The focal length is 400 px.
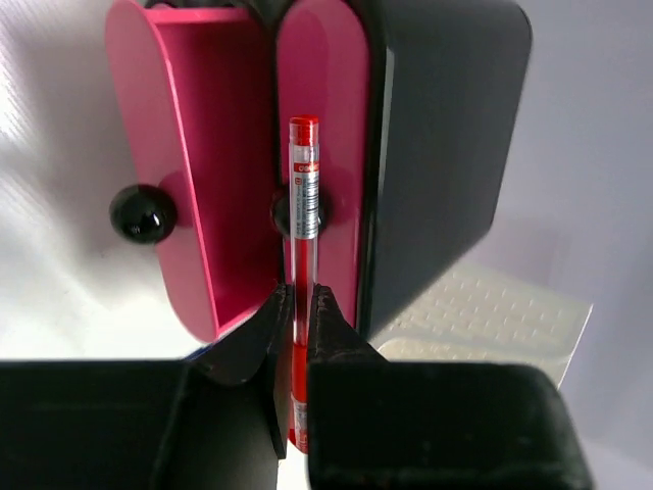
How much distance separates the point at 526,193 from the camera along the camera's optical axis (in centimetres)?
52.8

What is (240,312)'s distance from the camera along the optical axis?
266 millimetres

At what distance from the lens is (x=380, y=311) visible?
0.225 meters

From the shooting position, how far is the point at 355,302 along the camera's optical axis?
0.707 feet

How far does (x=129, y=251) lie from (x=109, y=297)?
1.45 inches

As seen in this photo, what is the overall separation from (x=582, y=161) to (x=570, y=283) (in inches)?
8.15

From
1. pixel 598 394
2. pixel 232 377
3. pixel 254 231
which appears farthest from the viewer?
pixel 598 394

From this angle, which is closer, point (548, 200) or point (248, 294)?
point (248, 294)

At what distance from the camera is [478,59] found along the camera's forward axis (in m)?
0.222

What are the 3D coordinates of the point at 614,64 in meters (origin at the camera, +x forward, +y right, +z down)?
(0.374, 0.279, -0.174)

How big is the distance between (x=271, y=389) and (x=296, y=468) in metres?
0.629

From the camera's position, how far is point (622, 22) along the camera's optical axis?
0.351m

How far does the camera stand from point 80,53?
0.232 metres

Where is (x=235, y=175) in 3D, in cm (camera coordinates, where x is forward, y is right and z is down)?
(24.0, -5.0, -4.4)

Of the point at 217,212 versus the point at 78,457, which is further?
the point at 217,212

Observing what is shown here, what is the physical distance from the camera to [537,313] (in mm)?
466

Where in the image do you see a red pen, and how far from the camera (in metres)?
(303,195), 0.130 metres

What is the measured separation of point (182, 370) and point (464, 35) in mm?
225
